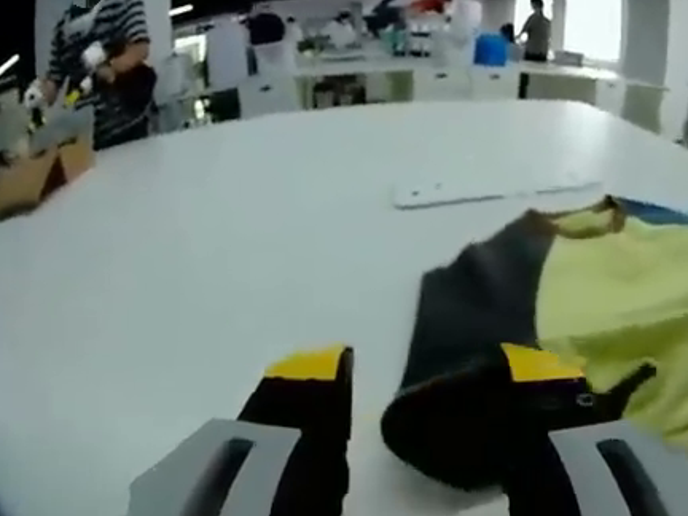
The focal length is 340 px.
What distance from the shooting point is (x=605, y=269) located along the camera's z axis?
228mm

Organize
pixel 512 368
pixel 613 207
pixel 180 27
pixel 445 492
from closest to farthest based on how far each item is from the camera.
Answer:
pixel 512 368 → pixel 445 492 → pixel 613 207 → pixel 180 27

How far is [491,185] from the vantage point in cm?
39.5

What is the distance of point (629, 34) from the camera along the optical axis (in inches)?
85.56

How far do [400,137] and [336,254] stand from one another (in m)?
0.378

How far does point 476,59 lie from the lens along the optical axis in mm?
1971

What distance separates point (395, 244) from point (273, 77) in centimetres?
205.2

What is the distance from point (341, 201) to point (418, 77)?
1914 millimetres

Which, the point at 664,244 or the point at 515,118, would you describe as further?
the point at 515,118

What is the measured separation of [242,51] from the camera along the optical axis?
5.980 ft

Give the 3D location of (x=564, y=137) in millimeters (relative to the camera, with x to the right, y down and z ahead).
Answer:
(435, -234, 537)

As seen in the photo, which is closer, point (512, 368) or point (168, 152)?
point (512, 368)

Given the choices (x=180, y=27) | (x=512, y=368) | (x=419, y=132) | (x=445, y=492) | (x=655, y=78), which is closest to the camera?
(x=512, y=368)

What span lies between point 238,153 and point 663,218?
72.2cm

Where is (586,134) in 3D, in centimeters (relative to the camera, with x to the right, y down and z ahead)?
(51.4, -25.6, 55.1)

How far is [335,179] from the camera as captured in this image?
0.470 meters

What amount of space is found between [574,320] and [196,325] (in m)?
0.288

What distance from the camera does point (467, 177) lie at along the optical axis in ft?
1.394

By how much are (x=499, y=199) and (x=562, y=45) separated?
575.1cm

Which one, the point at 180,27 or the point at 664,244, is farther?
the point at 180,27

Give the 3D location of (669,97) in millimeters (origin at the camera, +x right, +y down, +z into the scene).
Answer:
(3309, -1574, 1955)

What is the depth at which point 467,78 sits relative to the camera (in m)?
1.908

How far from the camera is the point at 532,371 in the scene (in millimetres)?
87
